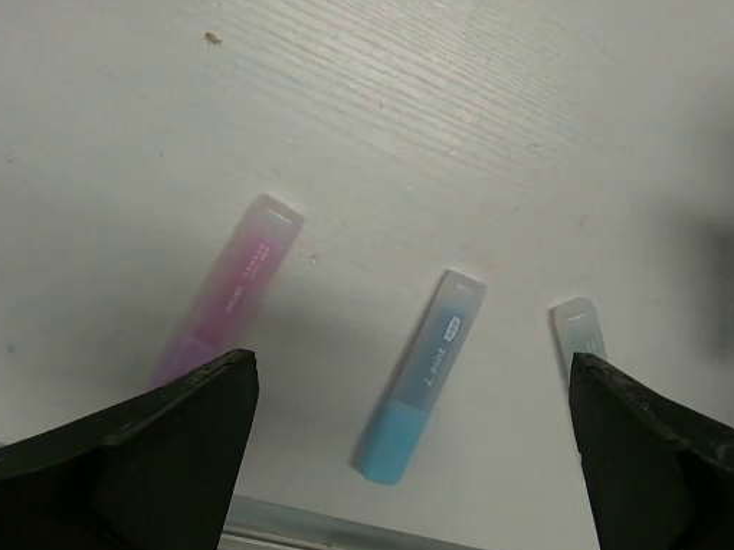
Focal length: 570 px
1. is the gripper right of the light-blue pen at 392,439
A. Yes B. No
A
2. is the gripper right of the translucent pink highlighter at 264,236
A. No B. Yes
B
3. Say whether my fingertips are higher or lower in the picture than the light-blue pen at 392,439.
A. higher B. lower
A
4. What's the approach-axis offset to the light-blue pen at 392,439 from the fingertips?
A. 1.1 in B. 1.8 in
B
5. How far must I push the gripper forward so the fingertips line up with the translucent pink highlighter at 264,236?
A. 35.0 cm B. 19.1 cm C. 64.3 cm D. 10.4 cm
D
